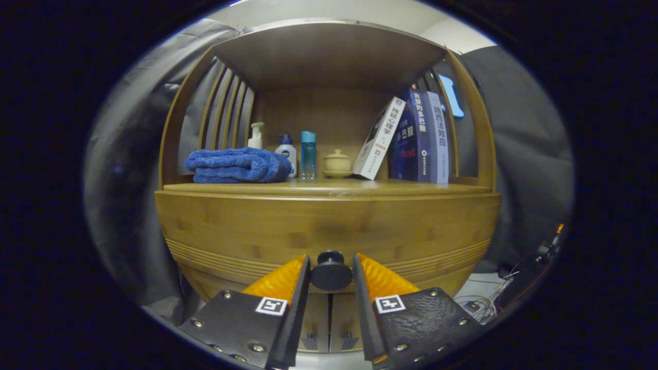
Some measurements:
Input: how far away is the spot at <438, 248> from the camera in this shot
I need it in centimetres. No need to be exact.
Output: 17 centimetres
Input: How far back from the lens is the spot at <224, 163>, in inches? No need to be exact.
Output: 9 inches
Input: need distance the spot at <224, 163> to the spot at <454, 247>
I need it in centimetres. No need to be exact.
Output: 36 centimetres
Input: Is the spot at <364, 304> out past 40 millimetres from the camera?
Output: yes
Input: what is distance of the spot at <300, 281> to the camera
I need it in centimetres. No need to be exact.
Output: 10 centimetres
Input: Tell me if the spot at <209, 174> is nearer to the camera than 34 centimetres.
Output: yes
